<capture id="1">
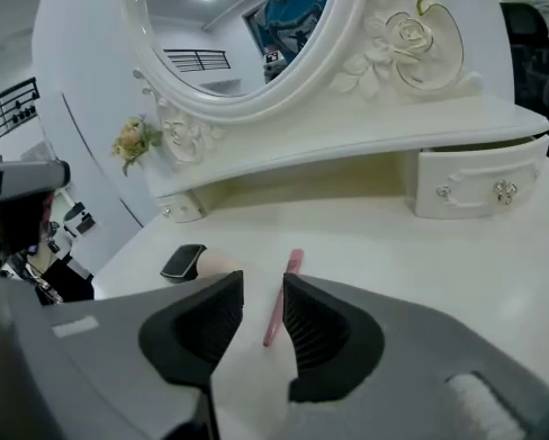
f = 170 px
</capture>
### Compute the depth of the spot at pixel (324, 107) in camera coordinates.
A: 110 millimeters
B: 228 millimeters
B

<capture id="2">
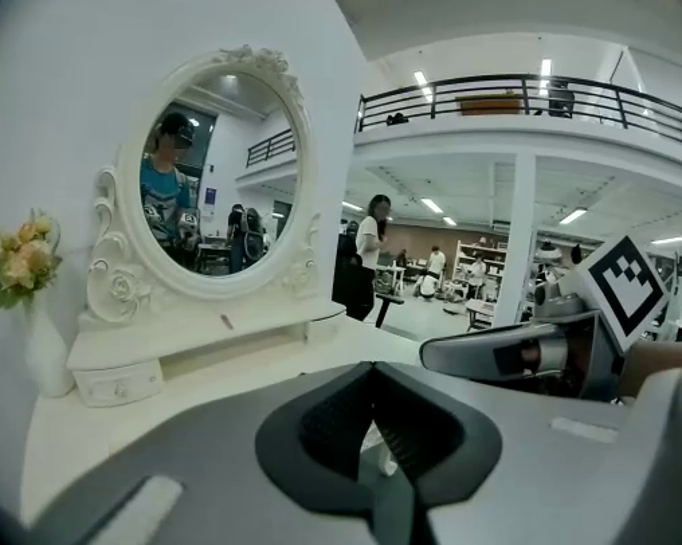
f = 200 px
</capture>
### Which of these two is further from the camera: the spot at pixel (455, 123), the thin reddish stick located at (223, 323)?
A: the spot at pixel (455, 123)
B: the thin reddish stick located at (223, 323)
A

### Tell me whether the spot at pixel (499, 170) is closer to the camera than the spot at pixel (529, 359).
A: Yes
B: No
B

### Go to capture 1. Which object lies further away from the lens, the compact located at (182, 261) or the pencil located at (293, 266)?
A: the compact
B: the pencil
A

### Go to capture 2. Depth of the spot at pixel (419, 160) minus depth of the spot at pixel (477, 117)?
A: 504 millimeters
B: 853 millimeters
B

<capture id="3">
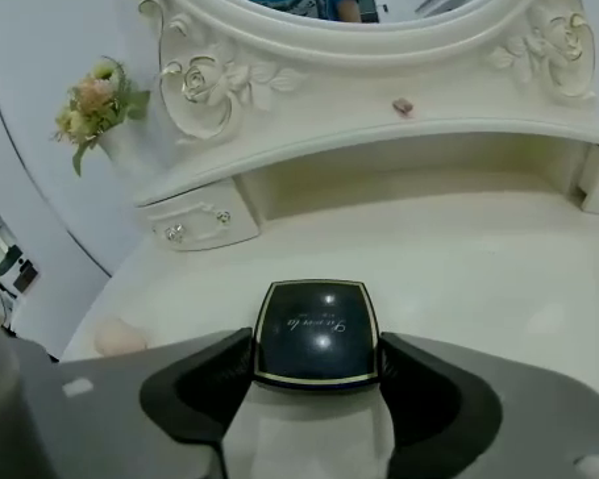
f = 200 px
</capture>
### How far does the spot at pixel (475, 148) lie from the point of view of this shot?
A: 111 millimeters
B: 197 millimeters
B

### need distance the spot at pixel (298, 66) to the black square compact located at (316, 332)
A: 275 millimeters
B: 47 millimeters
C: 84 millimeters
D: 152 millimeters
A

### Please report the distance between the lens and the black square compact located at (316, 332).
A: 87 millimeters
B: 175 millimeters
A

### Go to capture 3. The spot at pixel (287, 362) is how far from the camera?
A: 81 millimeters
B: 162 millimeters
A

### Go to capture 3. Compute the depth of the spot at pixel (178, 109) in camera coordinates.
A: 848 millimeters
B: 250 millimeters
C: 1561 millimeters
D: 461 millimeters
B

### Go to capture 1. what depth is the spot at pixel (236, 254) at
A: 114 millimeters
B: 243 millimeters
B

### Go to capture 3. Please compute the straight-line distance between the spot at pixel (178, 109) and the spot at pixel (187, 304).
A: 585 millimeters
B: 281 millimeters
B

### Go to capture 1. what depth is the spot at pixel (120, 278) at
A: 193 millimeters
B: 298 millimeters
B

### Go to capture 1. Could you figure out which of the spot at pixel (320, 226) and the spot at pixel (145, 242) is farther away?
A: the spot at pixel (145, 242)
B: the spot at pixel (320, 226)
A

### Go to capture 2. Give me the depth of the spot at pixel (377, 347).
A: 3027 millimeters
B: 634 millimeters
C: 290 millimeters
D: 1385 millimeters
B

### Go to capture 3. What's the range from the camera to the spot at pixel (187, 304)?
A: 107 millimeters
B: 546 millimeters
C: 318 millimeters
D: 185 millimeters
D

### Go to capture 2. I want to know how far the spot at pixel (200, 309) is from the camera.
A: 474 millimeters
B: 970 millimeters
A

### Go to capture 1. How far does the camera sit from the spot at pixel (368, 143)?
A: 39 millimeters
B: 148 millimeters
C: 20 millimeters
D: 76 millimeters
B

